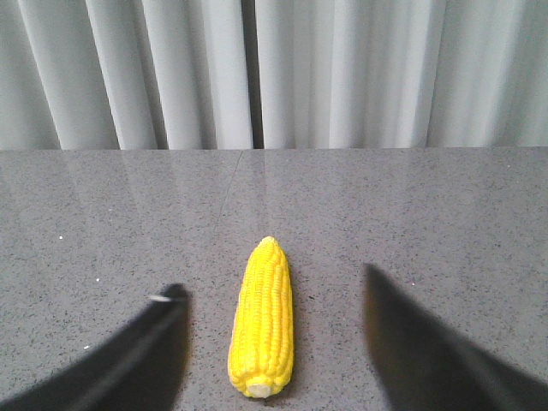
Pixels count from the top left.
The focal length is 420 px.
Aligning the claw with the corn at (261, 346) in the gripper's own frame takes 0.5 in to the left and 5.9 in down.
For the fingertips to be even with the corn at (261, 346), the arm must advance 6.4 in.
